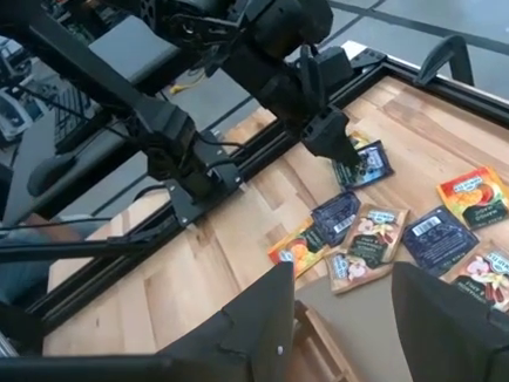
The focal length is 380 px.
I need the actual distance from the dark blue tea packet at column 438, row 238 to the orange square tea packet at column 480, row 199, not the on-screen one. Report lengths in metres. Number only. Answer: 0.066
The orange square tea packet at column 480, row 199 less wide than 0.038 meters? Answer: Nope
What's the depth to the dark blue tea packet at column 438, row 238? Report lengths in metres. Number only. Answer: 0.409
